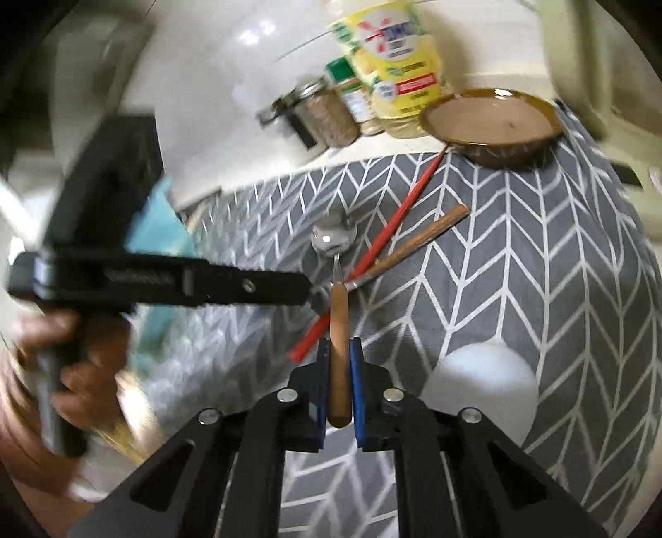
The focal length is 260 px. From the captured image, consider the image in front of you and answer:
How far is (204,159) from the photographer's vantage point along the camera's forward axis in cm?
54.4

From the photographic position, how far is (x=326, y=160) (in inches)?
12.36

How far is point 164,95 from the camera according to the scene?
35.7cm

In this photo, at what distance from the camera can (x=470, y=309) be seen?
12.9 centimetres

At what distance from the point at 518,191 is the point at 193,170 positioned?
756 millimetres

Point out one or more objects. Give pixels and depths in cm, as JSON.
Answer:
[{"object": "red chopstick", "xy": [397, 219], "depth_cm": 18.7}, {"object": "metal spoon", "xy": [338, 327], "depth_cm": 12.6}, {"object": "brown dish", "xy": [492, 124], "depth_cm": 18.3}, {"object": "fork", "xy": [414, 244], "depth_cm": 17.0}, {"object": "white spoon", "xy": [484, 381], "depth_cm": 10.5}]

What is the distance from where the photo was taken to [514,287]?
12.0cm

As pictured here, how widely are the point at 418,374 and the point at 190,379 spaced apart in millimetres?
215

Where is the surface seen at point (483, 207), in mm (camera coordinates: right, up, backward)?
(107, 53, -158)

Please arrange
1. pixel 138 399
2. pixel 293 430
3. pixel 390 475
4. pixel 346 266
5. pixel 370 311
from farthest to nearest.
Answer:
pixel 138 399 > pixel 346 266 > pixel 370 311 > pixel 390 475 > pixel 293 430

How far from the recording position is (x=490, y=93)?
0.584ft

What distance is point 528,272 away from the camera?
119 millimetres

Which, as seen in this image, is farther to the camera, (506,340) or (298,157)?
(298,157)

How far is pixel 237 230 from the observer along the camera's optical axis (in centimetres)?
31.7

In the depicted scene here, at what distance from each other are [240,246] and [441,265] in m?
0.23

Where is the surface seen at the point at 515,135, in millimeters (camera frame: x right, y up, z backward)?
(169, 137, -165)

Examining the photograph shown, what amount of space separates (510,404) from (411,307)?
82 millimetres
